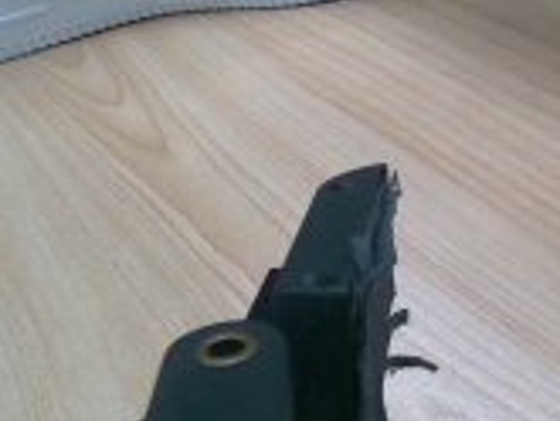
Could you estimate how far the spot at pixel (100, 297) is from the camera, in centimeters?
About 23.1 centimeters from the camera.
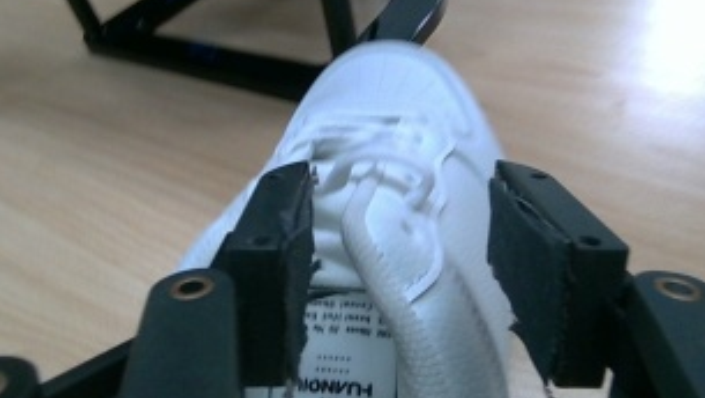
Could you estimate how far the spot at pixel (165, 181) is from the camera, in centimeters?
About 29.0 centimeters from the camera.
